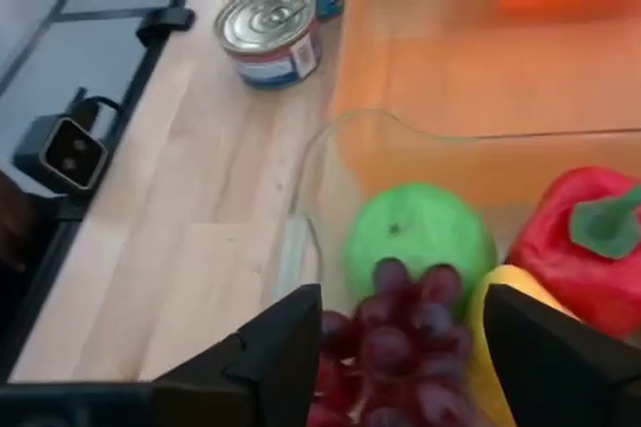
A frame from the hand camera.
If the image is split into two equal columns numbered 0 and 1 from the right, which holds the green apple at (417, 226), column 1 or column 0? column 0
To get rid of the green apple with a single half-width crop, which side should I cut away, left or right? right
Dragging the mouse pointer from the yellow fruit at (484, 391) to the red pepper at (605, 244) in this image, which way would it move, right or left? right
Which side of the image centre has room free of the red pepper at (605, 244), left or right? left
